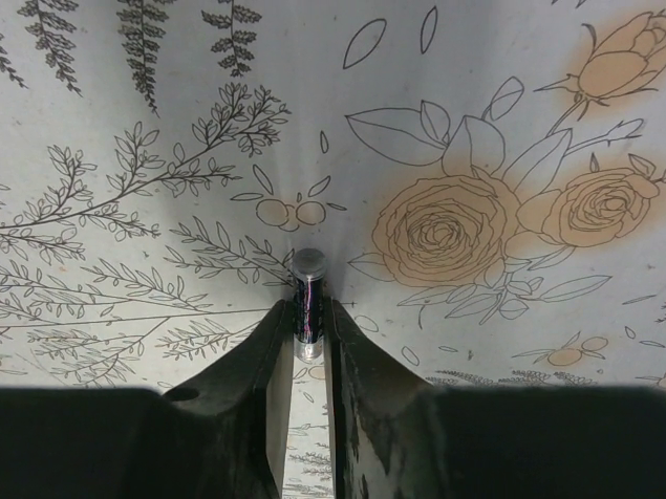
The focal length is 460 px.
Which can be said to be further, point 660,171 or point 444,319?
point 444,319

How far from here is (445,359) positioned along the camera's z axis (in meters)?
0.168

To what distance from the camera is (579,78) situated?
3.99 inches

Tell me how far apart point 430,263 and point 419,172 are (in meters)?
0.032

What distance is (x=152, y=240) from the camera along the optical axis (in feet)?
0.432

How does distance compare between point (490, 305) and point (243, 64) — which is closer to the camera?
point (243, 64)

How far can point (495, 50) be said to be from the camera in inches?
3.85

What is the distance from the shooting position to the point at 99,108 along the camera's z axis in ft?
0.345

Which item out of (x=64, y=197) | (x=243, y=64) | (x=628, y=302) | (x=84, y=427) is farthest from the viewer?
(x=628, y=302)

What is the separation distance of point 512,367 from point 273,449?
0.119 metres

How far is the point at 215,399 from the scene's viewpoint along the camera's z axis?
7.0cm

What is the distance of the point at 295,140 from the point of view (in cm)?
11.1

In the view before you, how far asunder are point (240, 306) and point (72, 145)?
6.9cm

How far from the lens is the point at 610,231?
129 mm

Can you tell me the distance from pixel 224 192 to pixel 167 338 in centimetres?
7.0

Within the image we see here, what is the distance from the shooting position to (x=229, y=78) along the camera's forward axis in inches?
3.97

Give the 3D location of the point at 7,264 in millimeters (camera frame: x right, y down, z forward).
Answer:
(-103, 5, 138)

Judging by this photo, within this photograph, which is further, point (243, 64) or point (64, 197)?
point (64, 197)

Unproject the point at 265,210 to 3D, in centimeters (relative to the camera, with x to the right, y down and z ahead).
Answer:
(-1.9, -1.1, 12.4)

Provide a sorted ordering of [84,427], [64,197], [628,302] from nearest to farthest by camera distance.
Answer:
[84,427], [64,197], [628,302]

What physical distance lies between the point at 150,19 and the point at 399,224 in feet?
0.256

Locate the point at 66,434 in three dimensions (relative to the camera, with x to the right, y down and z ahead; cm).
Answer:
(-1.9, 1.3, 3.1)

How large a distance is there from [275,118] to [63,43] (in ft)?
0.159
